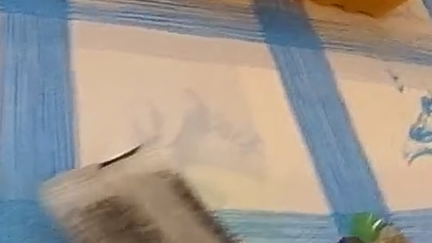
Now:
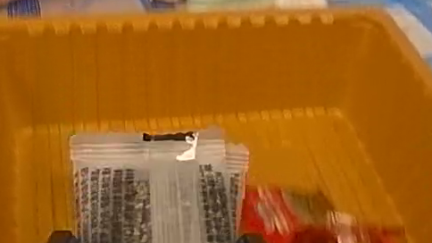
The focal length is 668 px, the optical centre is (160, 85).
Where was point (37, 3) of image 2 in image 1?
out of view
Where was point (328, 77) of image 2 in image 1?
out of view
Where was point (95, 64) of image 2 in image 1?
out of view
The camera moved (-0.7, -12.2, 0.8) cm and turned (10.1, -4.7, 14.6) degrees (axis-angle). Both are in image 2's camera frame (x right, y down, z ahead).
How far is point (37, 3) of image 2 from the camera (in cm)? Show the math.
Same point in image 1: out of view, so can't triangulate
Depth ~ 58.3 cm
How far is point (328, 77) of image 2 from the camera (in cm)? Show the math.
Same point in image 1: out of view, so can't triangulate
Depth ~ 43.9 cm
